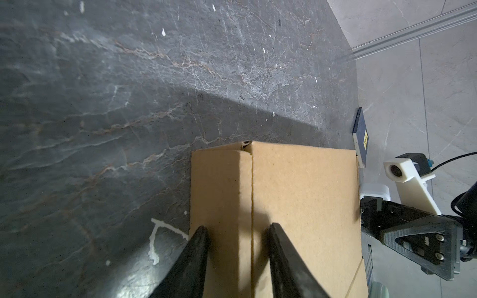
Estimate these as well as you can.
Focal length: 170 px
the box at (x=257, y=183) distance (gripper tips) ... 3.1 cm
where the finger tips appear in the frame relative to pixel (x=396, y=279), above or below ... above
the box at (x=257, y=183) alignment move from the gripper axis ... 1.2 cm right, then 2.7 cm up
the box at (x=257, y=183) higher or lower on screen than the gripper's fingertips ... higher
